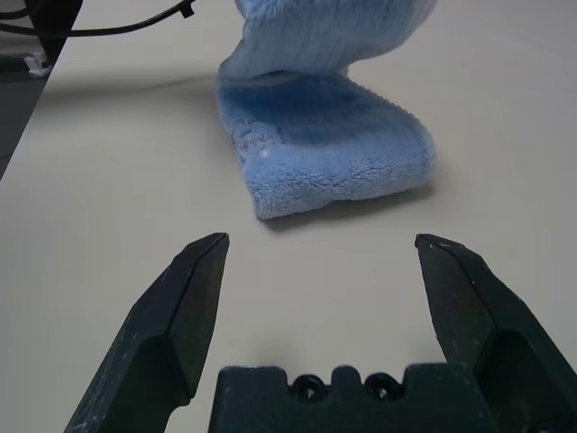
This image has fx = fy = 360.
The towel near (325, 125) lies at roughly 8.9 in from the camera.
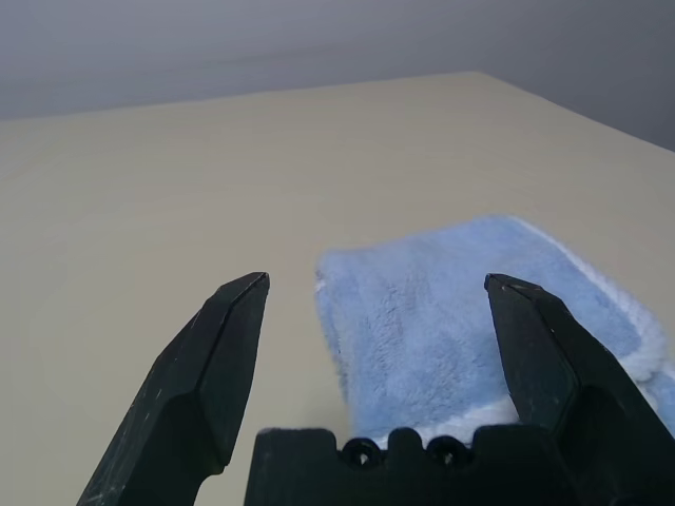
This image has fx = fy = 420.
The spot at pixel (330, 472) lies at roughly 2.4 in from the camera.
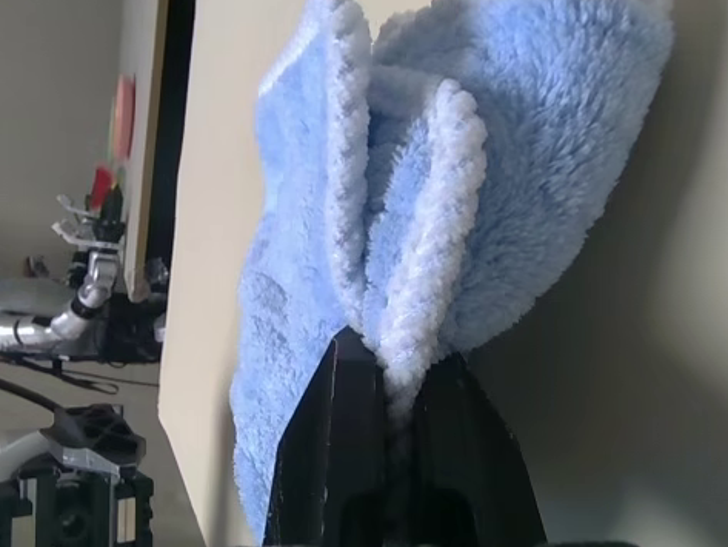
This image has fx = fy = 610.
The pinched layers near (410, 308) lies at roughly 4.0 in from the camera.
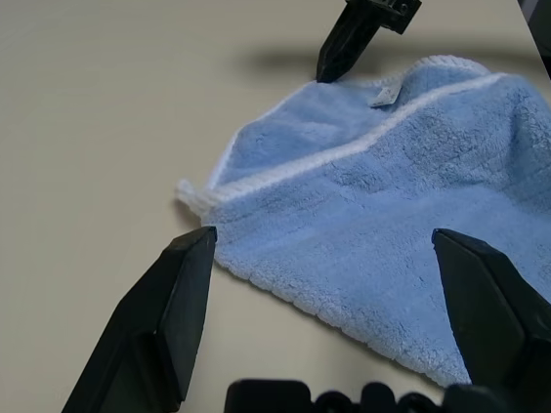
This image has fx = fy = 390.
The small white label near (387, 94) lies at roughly 11.2 in from the camera.
